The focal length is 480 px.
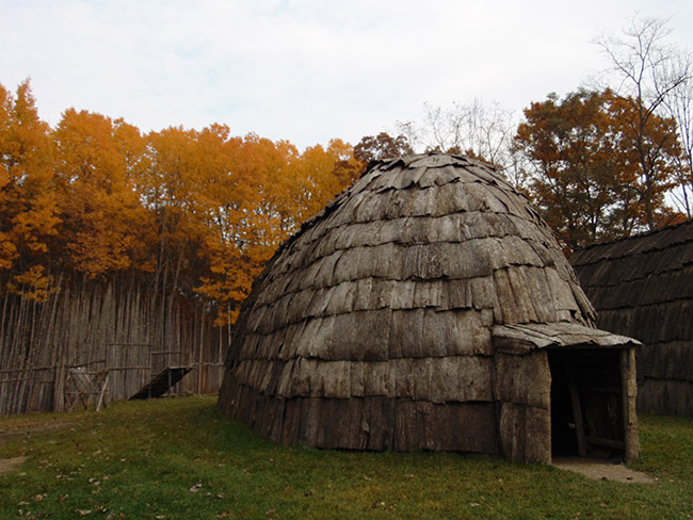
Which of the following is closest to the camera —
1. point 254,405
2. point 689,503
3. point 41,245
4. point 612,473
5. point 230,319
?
point 689,503

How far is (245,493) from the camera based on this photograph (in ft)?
21.3

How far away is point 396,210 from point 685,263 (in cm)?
902

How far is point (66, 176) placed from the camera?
69.7ft

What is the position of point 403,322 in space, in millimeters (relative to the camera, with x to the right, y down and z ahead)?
(1050, 1148, 8742)

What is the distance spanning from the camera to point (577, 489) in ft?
20.3

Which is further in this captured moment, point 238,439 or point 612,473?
point 238,439

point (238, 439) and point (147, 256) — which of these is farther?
point (147, 256)

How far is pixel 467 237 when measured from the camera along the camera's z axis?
9336mm

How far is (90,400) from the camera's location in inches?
792

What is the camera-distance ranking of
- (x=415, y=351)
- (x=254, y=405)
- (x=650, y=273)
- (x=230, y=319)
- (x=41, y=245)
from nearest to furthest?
(x=415, y=351)
(x=254, y=405)
(x=650, y=273)
(x=41, y=245)
(x=230, y=319)

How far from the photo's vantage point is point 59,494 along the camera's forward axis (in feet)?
21.7

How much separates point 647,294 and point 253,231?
17.7 metres

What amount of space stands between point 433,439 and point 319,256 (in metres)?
5.00

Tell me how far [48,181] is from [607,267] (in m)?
22.0

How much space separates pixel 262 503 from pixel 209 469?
5.99 ft

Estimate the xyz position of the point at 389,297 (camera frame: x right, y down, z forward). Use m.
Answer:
(0.83, 0.72, 9.09)

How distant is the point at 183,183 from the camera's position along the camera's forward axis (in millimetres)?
25125

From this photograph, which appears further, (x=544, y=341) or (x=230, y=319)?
(x=230, y=319)

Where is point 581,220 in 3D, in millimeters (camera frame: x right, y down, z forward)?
(14305, -2433, 28906)

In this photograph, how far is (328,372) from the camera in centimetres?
890

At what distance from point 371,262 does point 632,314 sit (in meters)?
9.49

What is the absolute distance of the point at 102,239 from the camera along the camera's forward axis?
2084 centimetres
